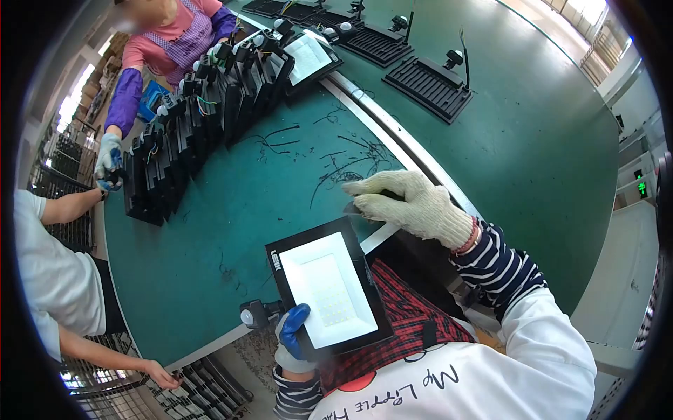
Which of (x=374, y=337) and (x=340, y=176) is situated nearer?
(x=374, y=337)

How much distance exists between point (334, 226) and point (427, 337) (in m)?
0.245

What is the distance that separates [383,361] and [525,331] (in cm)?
22.2

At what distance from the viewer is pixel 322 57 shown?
37.4 centimetres

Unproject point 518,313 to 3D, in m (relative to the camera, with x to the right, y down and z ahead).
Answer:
(0.237, 0.146, 0.197)

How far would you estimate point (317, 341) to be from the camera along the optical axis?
0.257m

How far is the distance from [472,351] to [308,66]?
57.4 centimetres

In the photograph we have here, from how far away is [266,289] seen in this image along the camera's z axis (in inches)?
13.28

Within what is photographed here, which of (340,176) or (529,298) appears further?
(340,176)

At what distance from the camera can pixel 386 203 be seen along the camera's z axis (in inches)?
10.00

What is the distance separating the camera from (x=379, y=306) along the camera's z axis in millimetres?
268

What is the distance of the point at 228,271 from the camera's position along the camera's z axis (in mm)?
349

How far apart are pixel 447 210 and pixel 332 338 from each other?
0.229m

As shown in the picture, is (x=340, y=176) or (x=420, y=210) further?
(x=340, y=176)

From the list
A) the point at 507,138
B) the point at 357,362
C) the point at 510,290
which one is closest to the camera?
the point at 510,290

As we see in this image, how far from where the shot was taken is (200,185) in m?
0.401

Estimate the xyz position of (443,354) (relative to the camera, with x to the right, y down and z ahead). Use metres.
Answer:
(0.128, 0.194, 0.214)

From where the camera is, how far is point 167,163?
318mm

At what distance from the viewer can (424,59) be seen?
0.413 metres

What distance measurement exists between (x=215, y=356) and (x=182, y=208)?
1.173 meters

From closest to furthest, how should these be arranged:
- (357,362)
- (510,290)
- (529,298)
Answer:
1. (529,298)
2. (510,290)
3. (357,362)

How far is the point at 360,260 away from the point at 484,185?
0.924 ft

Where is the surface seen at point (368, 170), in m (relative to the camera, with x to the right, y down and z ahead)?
(0.037, -0.064, 0.367)
